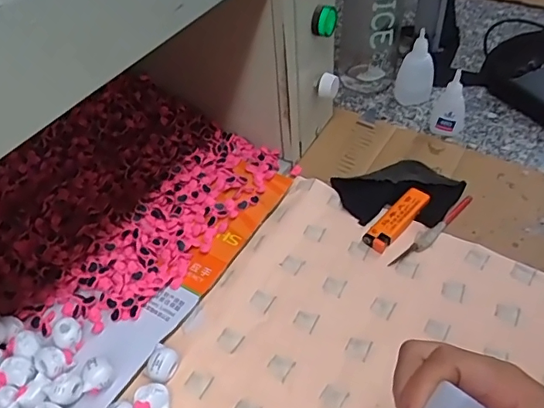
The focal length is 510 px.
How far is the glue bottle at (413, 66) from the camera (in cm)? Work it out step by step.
Edges: (424, 27), (404, 105)
True size across the view ≈ 9.7 cm
Size in pixels = √((424 - 404)² + (105 - 27)²) = 81 px
Depth = focal length × true size / size in pixels = 510 × 9.7 / 81 = 61.1 cm
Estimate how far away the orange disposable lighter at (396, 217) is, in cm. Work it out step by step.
Edges: (423, 192), (370, 246)
True size across the view ≈ 7.3 cm
Size in pixels = √((423 - 370)² + (246 - 192)²) = 76 px
Depth = focal length × true size / size in pixels = 510 × 7.3 / 76 = 49.0 cm
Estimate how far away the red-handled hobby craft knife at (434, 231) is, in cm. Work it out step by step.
Edges: (389, 266), (471, 196)
True size across the view ≈ 10.1 cm
Size in pixels = √((471 - 389)² + (266 - 196)²) = 108 px
Depth = focal length × true size / size in pixels = 510 × 10.1 / 108 = 47.7 cm
